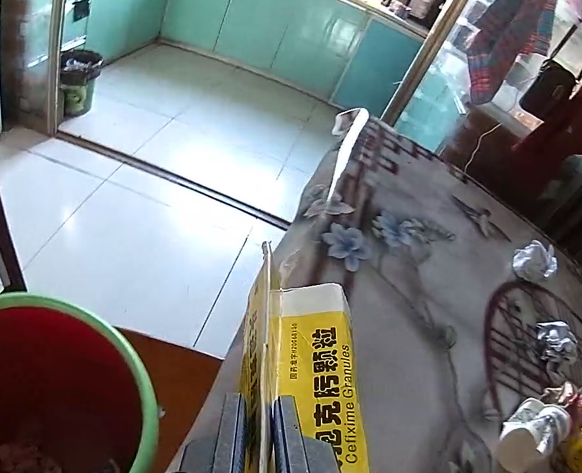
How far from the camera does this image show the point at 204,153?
1.73 m

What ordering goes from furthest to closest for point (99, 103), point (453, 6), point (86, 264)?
point (99, 103) > point (86, 264) > point (453, 6)

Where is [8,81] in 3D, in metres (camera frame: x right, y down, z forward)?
(-1.196, -0.749, 1.351)

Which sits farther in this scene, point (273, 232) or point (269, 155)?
point (269, 155)

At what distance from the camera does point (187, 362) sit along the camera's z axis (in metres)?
0.60

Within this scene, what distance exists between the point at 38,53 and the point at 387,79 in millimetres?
1910

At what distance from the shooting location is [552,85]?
2.966 ft

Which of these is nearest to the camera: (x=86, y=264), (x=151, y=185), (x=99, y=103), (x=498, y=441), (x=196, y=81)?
(x=498, y=441)

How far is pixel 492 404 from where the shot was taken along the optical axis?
354 mm

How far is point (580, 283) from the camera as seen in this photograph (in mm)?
673

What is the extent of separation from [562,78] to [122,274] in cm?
143.4

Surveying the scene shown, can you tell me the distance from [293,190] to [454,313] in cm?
137.3

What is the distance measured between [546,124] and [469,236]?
0.70 metres

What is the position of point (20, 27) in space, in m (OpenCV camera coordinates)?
(-1.033, -0.904, 1.187)

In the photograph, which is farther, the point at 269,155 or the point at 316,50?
the point at 316,50

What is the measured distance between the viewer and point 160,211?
1390 mm

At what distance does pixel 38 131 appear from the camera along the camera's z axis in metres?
1.48

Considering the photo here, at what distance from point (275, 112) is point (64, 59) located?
1184 mm

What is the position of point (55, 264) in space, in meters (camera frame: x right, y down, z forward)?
(-0.721, 0.065, 1.086)

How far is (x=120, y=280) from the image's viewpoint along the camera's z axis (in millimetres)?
1138

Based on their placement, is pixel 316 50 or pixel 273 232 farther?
pixel 316 50

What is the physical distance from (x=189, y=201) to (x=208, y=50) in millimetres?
1579

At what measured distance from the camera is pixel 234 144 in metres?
1.86
